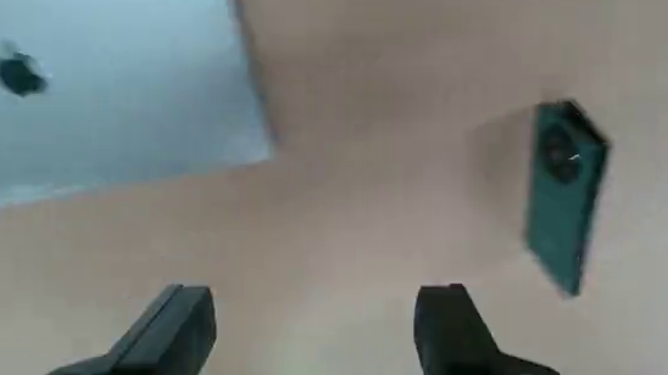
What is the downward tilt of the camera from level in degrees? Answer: roughly 54 degrees
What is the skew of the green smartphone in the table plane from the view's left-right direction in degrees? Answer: roughly 82 degrees
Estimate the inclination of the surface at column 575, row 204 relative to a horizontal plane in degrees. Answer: roughly 78 degrees
